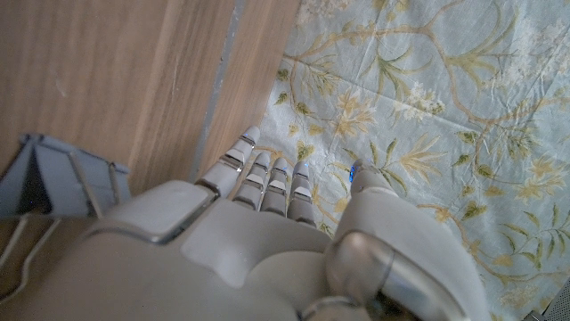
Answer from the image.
Please report the distance between the lens and the point at (x=257, y=61). In centimetres, please. No need to be exact. Just the number. Answer: 31
Which object has the greater depth, the point at (x=218, y=13) or the point at (x=499, y=37)? Answer: point at (x=499, y=37)
How far is the point at (x=422, y=181) from where the picture was taken? In centimetres, please. No need to be exact. Just the number. Answer: 47
More than 20 centimetres between the camera and the point at (x=92, y=62)? Answer: no
what is distance of the point at (x=119, y=144) to the camera
In centimetres, please. No need to be exact. Just the number. Answer: 12
Give the depth of the point at (x=336, y=106) relative to the camera. In centimetres, please. No need to be exact. Just the number. Answer: 45
Quick check: how far is the point at (x=336, y=106) from the point at (x=119, y=144)? In centimetres, please. No need to be exact. Just the number. Answer: 41
